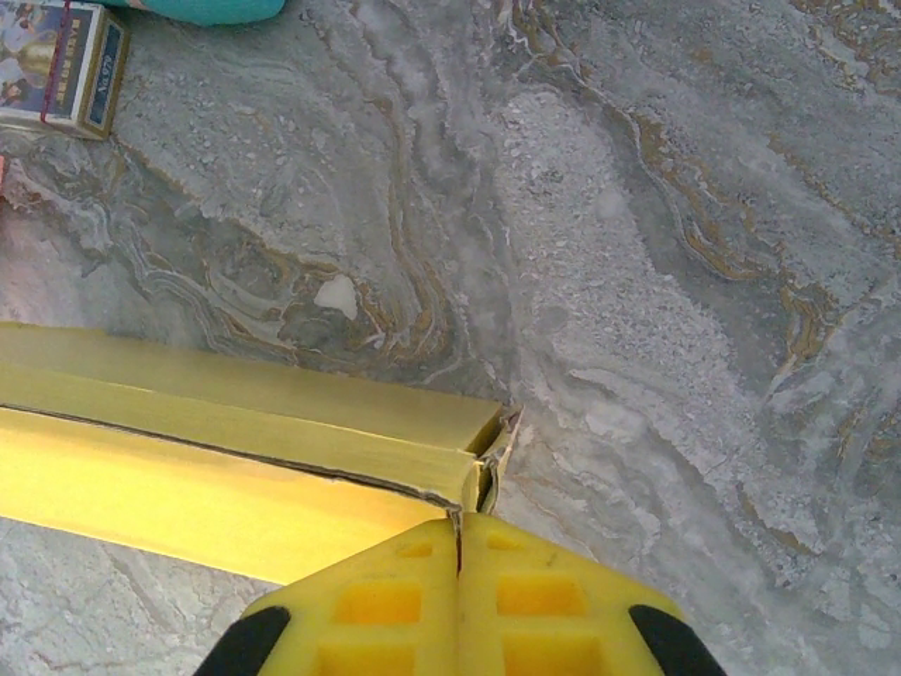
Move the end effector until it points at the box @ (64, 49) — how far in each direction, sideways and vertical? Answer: 186 millimetres left; 86 millimetres up
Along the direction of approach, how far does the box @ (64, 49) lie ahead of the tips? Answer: about 227 millimetres
